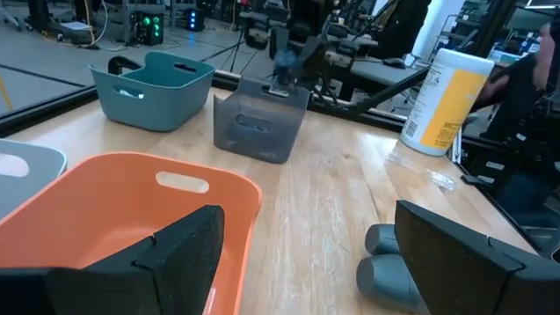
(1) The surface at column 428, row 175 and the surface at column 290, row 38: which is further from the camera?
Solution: the surface at column 428, row 175
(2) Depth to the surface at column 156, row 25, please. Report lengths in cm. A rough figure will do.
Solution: 432 centimeters
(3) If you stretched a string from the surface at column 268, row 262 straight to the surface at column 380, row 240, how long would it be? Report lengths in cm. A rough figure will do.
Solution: 11 centimeters
